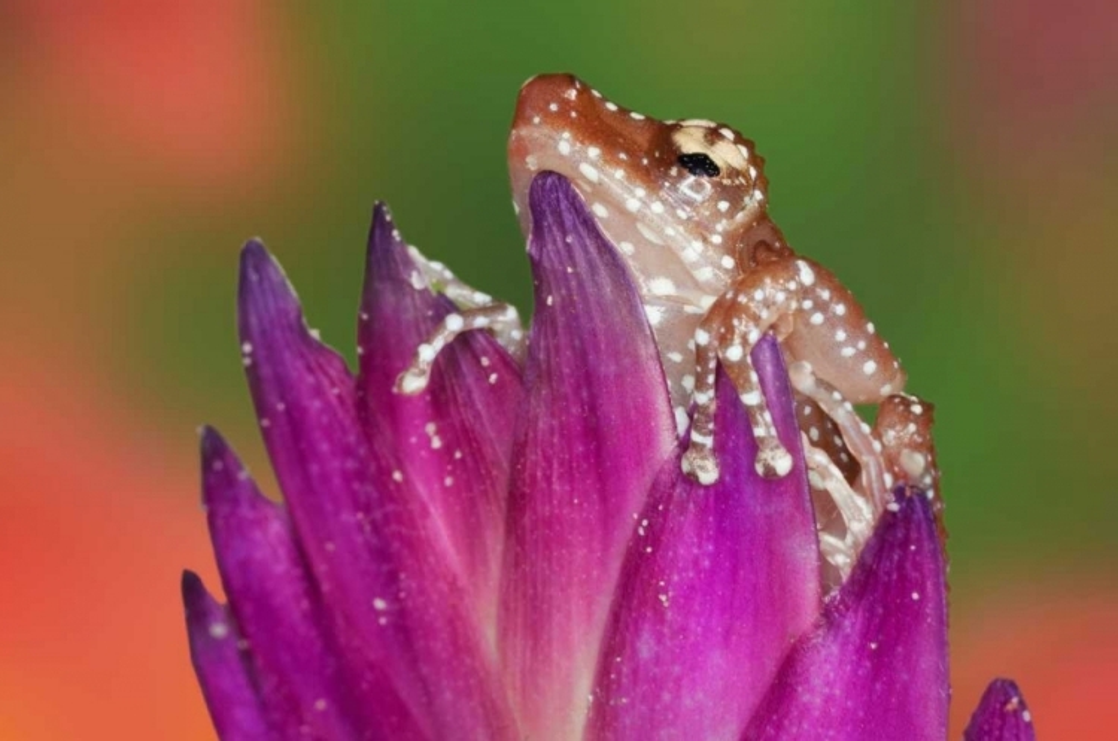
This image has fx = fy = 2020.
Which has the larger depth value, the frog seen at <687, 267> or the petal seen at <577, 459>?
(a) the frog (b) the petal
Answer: a
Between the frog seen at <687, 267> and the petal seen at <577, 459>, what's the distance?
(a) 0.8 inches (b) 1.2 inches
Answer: b
